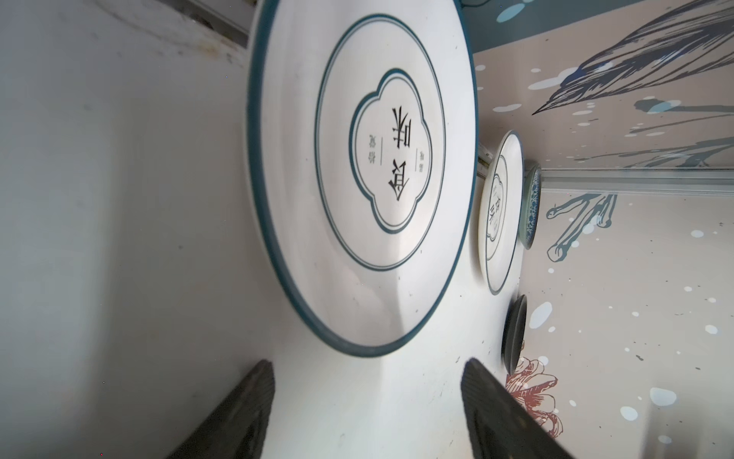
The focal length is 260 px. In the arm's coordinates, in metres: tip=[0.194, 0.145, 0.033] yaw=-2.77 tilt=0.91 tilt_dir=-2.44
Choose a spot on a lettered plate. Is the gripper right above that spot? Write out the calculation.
Lettered plate: pixel (360, 113)
Where the gripper would land: (312, 340)
Gap right in the picture ≈ 0.029 m
Gap up in the picture ≈ 0.090 m
Picture right, in the arm's axes = (cos(yaw), sin(yaw)) = (cos(-2.77), sin(-2.77)) = (-0.932, -0.363)
Picture up, in the arm's axes = (-sin(yaw), cos(yaw)) = (0.363, -0.932)
Move = gap right × picture right + gap up × picture up = 0.029 × (-0.932, -0.363) + 0.090 × (0.363, -0.932) = (0.006, -0.094) m
New position = tip + move = (0.194, 0.145) + (0.006, -0.094) = (0.200, 0.051) m
Distance to move = √(0.006² + (-0.094)²) = 0.094 m
Lined up (within 0.02 m)? 0.094 ≥ 0.02, so no
